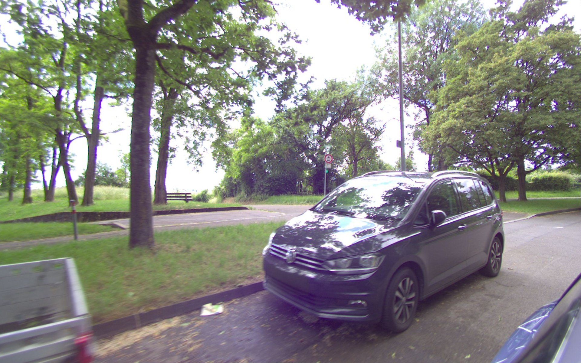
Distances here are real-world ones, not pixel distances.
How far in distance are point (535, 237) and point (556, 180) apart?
39816mm

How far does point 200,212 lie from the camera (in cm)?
1515

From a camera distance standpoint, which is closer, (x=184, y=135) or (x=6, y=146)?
(x=184, y=135)

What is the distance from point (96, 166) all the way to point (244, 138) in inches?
1633

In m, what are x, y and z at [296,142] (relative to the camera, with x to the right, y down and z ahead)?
(0.94, -3.17, 28.10)

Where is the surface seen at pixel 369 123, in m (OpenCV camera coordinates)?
(9.61, -6.13, 34.84)

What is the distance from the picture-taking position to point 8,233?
25.6 feet

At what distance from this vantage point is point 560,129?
17419 mm

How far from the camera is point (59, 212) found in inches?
678

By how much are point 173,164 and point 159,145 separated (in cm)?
160

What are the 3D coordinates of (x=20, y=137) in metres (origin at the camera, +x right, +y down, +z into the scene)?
(-26.17, -3.82, 29.56)

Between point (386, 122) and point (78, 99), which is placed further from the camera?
point (386, 122)

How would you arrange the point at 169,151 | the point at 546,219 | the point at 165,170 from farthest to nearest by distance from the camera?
the point at 165,170
the point at 169,151
the point at 546,219

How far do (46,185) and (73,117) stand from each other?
290 inches

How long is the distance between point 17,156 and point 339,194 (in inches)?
1440

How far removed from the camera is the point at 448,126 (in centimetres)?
1560

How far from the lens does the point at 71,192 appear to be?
19.7 metres

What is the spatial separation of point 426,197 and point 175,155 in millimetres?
15174

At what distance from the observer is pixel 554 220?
11.0m

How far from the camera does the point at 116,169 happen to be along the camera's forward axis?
132ft

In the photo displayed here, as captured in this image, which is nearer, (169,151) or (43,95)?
(169,151)

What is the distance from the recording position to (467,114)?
623 inches

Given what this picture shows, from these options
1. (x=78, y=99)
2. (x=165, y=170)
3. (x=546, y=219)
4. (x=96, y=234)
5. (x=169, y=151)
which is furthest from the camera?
(x=78, y=99)
